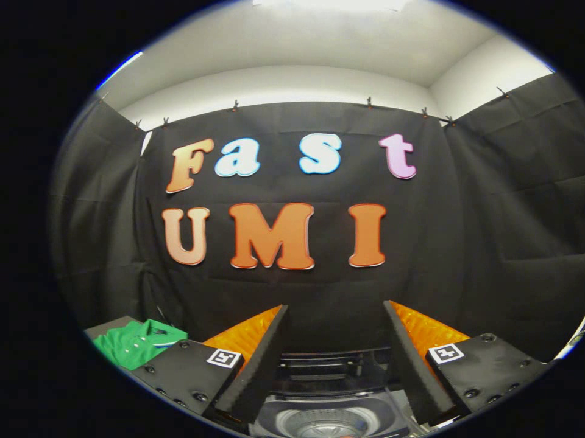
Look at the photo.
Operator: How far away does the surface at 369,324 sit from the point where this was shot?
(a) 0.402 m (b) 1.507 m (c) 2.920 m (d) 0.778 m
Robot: (d)
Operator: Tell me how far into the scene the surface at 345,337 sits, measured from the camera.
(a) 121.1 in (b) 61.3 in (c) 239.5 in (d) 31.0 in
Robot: (d)
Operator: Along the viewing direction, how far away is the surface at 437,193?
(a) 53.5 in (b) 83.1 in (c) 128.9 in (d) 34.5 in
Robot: (d)
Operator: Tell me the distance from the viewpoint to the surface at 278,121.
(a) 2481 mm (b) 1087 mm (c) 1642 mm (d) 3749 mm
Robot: (b)
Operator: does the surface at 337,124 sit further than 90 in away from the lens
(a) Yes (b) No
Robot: (b)
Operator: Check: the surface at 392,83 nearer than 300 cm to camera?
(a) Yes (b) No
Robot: (a)
